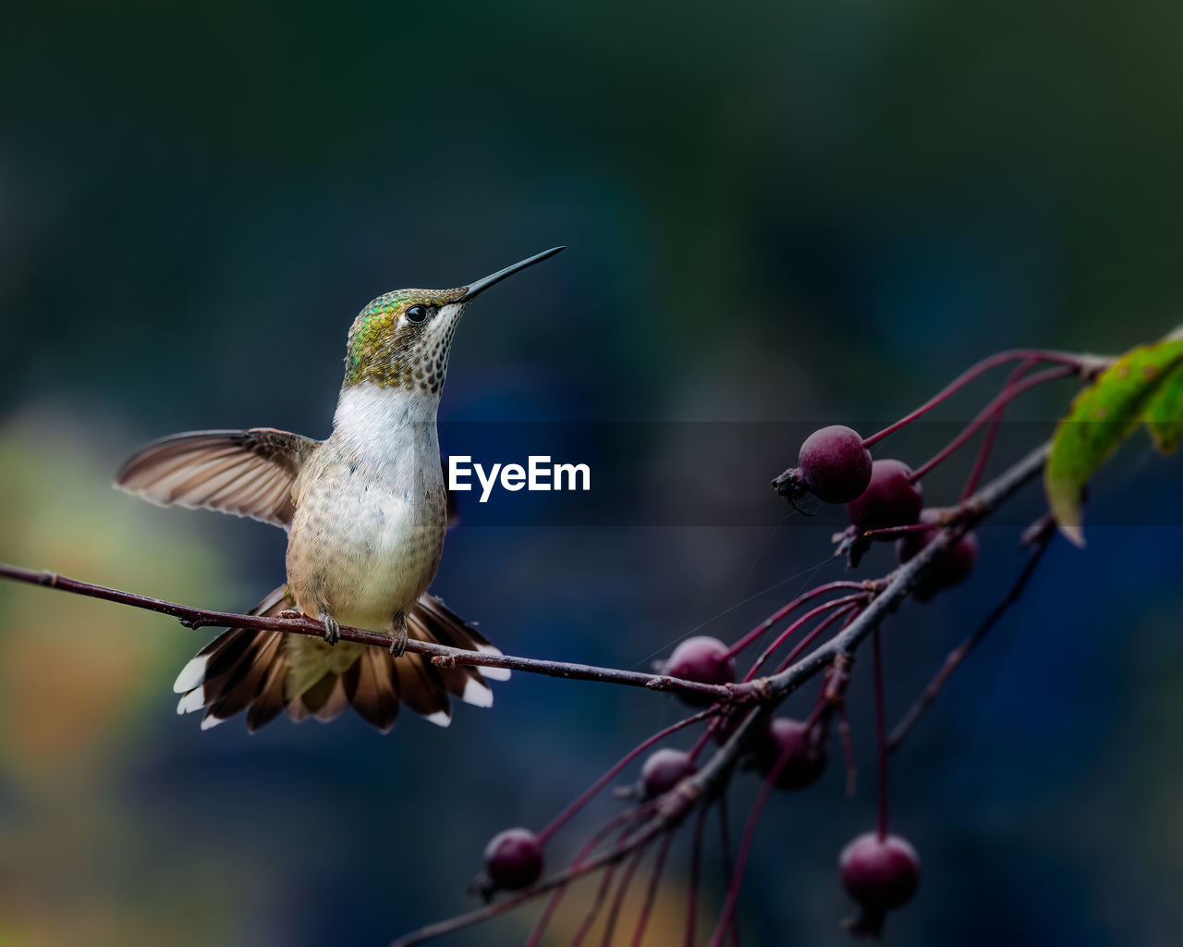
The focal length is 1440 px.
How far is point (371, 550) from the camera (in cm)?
20.4
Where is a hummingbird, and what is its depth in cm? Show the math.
Position in the image: (338, 531)
Edges: (299, 719), (392, 292)
Apparent size = √((392 - 299)² + (719 - 292)²) = 437 px
Actual size ≈ 6.6 cm
Distance from the camera = focal length · actual size / apparent size = 1440 · 6.6 / 437 = 21.7 cm
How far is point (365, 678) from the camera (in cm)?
23.0
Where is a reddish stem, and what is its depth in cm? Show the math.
Position in the image: (971, 377)
Edges: (862, 442), (1076, 356)
Apparent size = √((1076 - 862)² + (442 - 356)²) = 231 px
Actual size ≈ 3.3 cm
Distance from the camera = focal length · actual size / apparent size = 1440 · 3.3 / 231 = 20.6 cm
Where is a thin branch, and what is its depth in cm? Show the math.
Position in the image: (970, 642)
Edges: (887, 751), (1053, 531)
Apparent size = √((1053 - 887)² + (751 - 531)²) = 276 px
Actual size ≈ 4.3 cm
Distance from the camera = focal length · actual size / apparent size = 1440 · 4.3 / 276 = 22.4 cm
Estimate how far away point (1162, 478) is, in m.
0.299
